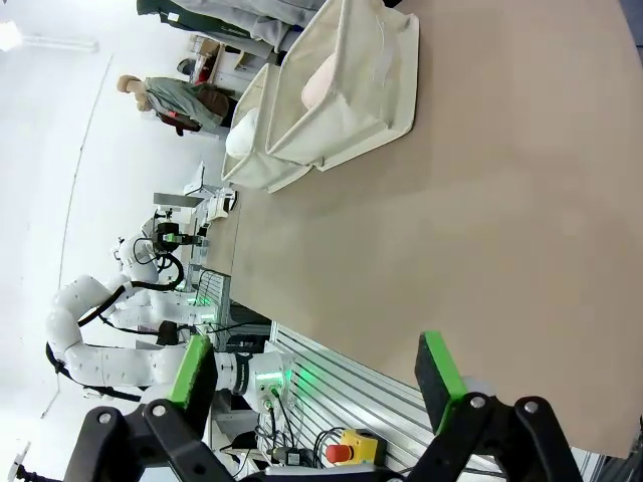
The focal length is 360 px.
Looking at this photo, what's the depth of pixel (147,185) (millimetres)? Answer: That's 4686 millimetres.
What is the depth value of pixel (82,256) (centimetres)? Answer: Estimated at 405.6 centimetres.
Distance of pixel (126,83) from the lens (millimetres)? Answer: I'd say 2363 millimetres.
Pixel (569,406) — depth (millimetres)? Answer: 227 millimetres or so.
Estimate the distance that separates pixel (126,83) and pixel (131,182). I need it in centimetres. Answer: Somewhere around 252.5 centimetres.
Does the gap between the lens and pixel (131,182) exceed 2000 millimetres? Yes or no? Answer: yes
